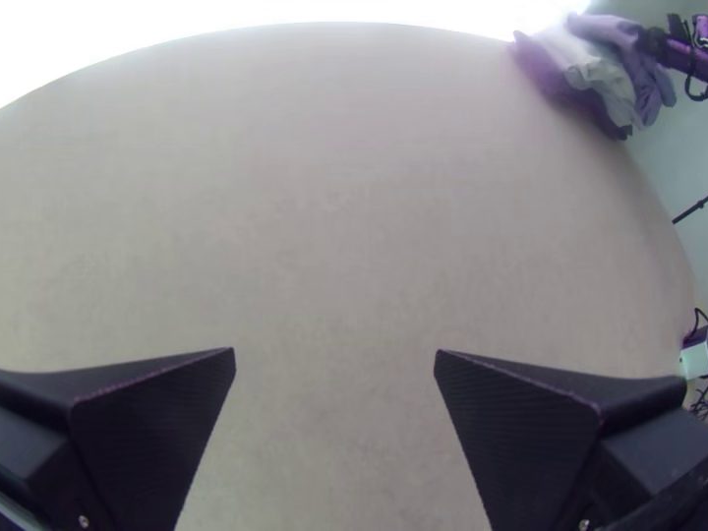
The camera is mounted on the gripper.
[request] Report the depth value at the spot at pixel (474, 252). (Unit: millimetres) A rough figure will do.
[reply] about 269 mm
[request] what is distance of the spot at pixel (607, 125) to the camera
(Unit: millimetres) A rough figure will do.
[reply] about 480 mm
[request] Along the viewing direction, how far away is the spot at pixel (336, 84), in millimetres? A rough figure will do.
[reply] about 311 mm
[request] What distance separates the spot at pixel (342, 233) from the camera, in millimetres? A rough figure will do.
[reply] about 241 mm
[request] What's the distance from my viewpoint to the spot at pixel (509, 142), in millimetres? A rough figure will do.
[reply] about 356 mm
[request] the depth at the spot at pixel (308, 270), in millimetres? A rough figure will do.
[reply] about 223 mm
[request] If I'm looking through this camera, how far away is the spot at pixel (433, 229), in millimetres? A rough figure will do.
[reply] about 266 mm
